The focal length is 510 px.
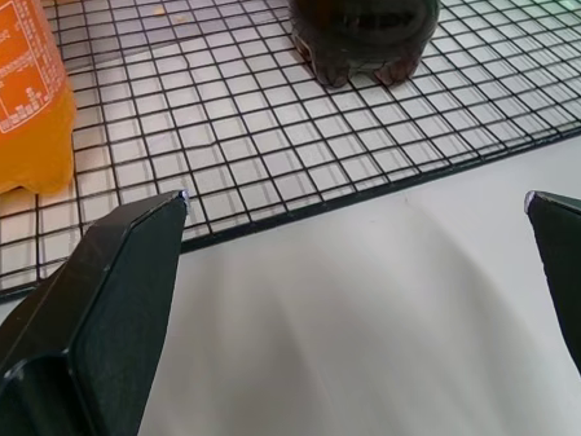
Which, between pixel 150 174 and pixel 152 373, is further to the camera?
pixel 150 174

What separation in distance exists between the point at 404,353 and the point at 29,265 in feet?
0.41

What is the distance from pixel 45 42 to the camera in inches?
6.32

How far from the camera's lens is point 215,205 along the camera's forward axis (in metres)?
0.19

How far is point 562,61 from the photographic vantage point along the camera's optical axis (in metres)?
0.25

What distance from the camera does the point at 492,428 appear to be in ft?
0.47

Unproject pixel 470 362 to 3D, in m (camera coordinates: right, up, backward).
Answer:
(0.054, -0.044, -0.154)

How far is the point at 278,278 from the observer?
174 mm

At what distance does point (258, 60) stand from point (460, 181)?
116 mm

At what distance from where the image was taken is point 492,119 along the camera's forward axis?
0.726 feet

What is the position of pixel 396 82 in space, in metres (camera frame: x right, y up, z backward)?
(0.048, 0.062, -0.227)

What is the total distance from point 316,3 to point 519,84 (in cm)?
11.3

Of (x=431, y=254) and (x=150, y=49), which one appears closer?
(x=431, y=254)

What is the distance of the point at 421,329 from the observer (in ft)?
0.53

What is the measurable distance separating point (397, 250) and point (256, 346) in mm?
59

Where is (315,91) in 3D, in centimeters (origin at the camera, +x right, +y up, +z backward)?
(1.1, 5.9, -23.3)

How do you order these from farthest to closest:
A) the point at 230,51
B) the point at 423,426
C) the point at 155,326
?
the point at 230,51, the point at 423,426, the point at 155,326

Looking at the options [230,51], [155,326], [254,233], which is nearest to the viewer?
[155,326]

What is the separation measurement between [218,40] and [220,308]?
0.503ft

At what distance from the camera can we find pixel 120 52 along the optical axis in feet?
0.84

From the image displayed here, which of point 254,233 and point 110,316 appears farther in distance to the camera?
point 254,233

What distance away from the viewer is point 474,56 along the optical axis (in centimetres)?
25.0

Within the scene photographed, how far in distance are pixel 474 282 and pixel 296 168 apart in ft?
0.26
